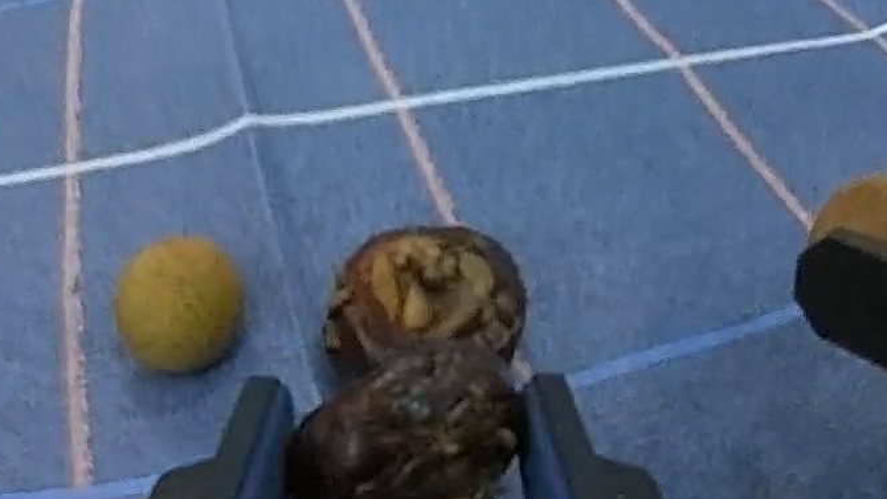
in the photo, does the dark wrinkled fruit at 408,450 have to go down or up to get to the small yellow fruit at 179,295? up
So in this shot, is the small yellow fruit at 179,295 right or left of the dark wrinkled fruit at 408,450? left
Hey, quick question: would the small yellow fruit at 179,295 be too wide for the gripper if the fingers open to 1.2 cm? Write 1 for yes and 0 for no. 1
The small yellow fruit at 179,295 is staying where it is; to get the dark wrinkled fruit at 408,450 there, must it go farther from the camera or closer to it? farther
